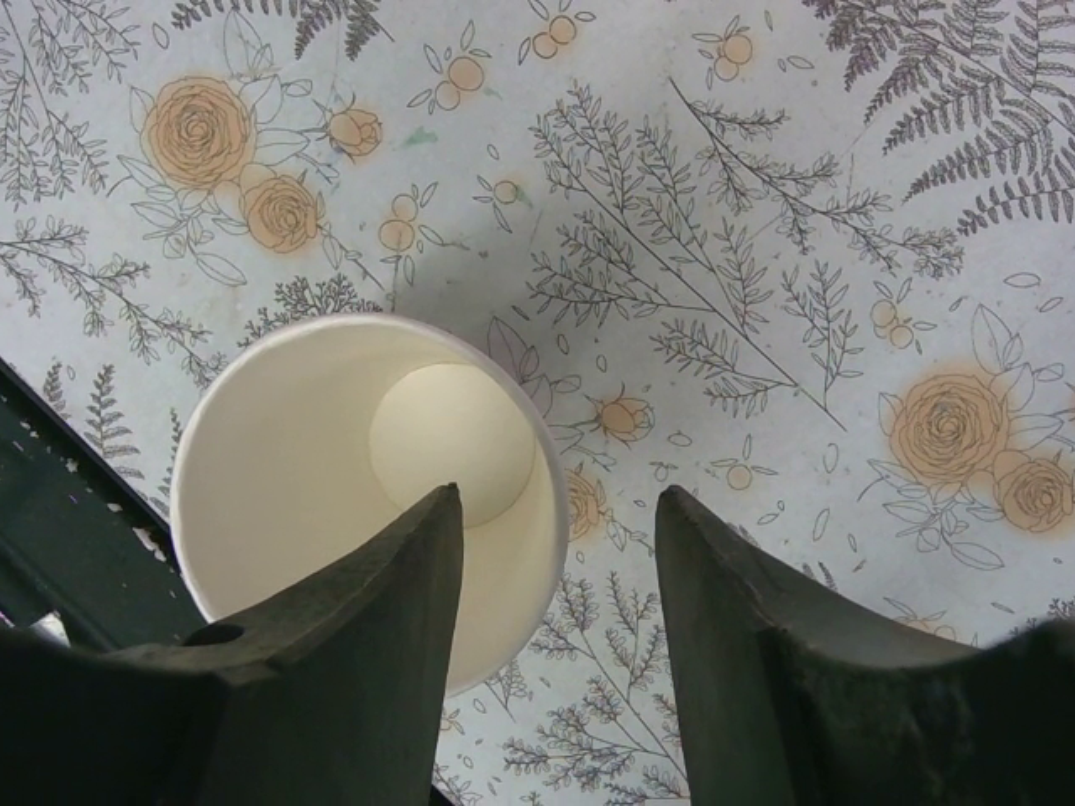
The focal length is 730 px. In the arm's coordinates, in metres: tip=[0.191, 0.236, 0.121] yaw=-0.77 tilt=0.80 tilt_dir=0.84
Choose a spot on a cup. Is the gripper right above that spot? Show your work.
Cup: pixel (363, 410)
Spot straight below the gripper: (575, 435)
Error right in the image ≈ -0.066 m
Error up in the image ≈ 0.012 m
Image right, in the arm's axes = (cos(yaw), sin(yaw)) = (cos(-0.77), sin(-0.77)) = (0.718, -0.696)
Image up, in the arm's axes = (-sin(yaw), cos(yaw)) = (0.696, 0.718)
Move = error right * image right + error up * image up = -0.066 * (0.718, -0.696) + 0.012 * (0.696, 0.718) = (-0.039, 0.055) m
Goal = tip + move = (0.191, 0.236) + (-0.039, 0.055) = (0.152, 0.291) m
Length of the move = sqrt((-0.039)^2 + 0.055^2) = 0.067 m
Lined up (within 0.02 m)? 0.067 >= 0.02, so no
